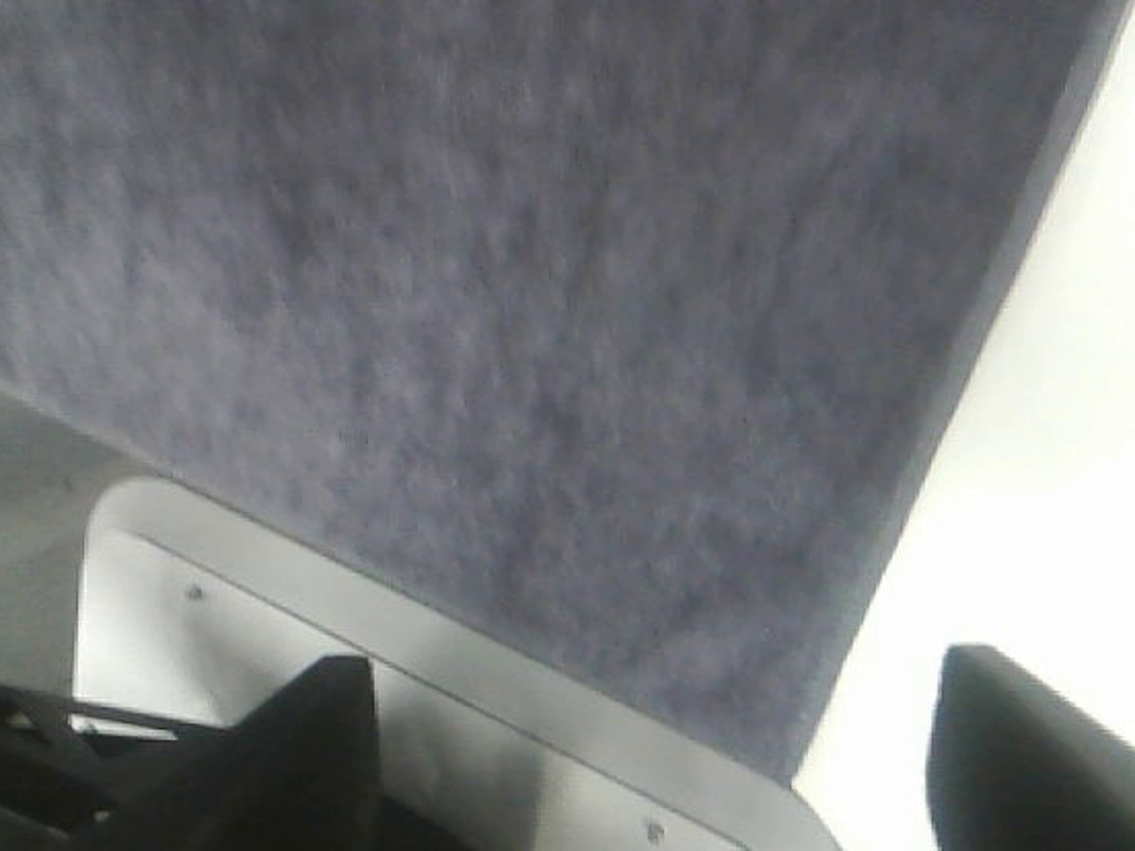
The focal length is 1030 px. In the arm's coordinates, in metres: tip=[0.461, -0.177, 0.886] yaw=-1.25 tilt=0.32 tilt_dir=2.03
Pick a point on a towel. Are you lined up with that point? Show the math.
Towel: pixel (506, 309)
Where the gripper would land: (824, 367)
Error right in the picture ~ -0.082 m
Error up in the picture ~ 0.007 m
Picture right, in the arm's axes = (cos(yaw), sin(yaw)) = (cos(-1.25), sin(-1.25)) = (0.315, -0.949)
Picture up, in the arm's axes = (-sin(yaw), cos(yaw)) = (0.949, 0.315)
Move = error right * picture right + error up * picture up = -0.082 * (0.315, -0.949) + 0.007 * (0.949, 0.315) = (-0.019, 0.080) m
Goal = tip + move = (0.461, -0.177) + (-0.019, 0.080) = (0.442, -0.097) m
Distance to move = sqrt((-0.019)**2 + 0.080**2) = 0.082 m
Lined up (within 0.02 m)? 0.082 >= 0.02, so no
